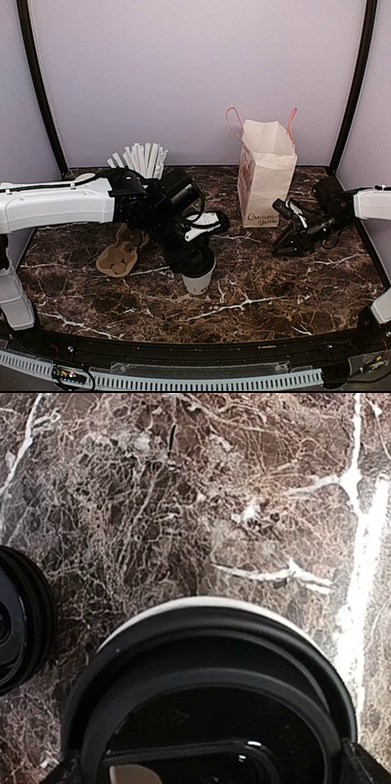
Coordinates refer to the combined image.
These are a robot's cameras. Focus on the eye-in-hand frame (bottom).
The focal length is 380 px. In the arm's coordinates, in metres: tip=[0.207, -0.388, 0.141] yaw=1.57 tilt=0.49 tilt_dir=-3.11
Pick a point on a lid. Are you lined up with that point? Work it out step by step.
Lid: pixel (205, 710)
Going straight down, the gripper lands at: (217, 768)
Offset right in the picture ~ -0.002 m
Offset up in the picture ~ 0.020 m
Picture right, in the arm's axes = (cos(yaw), sin(yaw)) = (cos(1.57), sin(1.57)) = (0.001, 1.000)
Picture up, in the arm's axes = (-sin(yaw), cos(yaw)) = (-1.000, 0.001)
Move = offset right * picture right + offset up * picture up = -0.002 * (0.001, 1.000) + 0.020 * (-1.000, 0.001) = (-0.020, -0.002) m
Target = tip + move = (0.207, -0.388) + (-0.020, -0.002) = (0.187, -0.390) m
Length of the move = sqrt((-0.020)**2 + (-0.002)**2) = 0.02010 m
Lined up (within 0.02 m)? 0.02010 >= 0.02, so no
